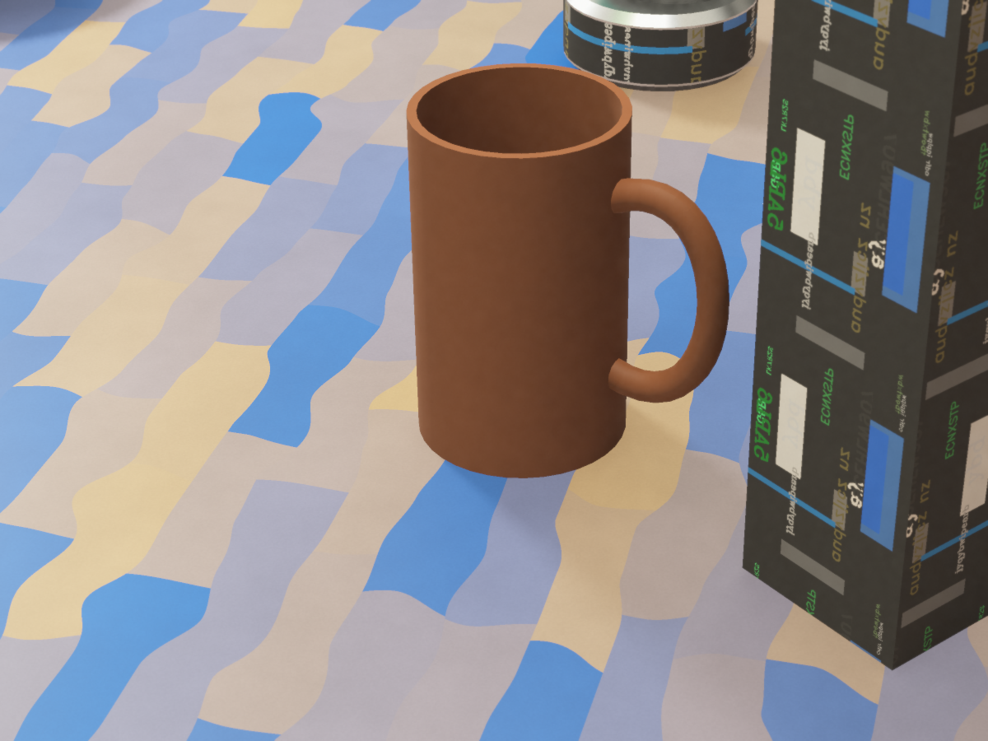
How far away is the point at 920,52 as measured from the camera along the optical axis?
50.2cm

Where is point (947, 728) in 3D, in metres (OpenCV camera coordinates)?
(0.120, 0.095, 0.569)

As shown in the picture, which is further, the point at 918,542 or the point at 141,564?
the point at 141,564

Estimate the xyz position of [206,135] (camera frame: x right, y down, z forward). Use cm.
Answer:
(-11.9, -9.8, 88.9)

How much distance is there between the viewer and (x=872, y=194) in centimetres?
53.1

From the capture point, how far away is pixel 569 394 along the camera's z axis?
65.9 centimetres

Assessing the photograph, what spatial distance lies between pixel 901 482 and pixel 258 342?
0.268m

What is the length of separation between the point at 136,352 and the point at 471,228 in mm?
165

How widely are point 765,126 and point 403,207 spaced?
0.535ft

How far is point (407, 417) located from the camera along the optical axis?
70.2cm

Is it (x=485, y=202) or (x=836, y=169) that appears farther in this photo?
(x=485, y=202)

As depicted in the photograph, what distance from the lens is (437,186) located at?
63.0 centimetres

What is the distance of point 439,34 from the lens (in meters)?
0.977

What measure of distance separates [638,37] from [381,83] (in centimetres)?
11.4

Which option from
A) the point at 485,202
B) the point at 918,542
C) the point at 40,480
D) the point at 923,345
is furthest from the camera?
the point at 40,480

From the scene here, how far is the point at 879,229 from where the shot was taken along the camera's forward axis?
20.99 inches

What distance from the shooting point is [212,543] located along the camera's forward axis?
64.4 centimetres
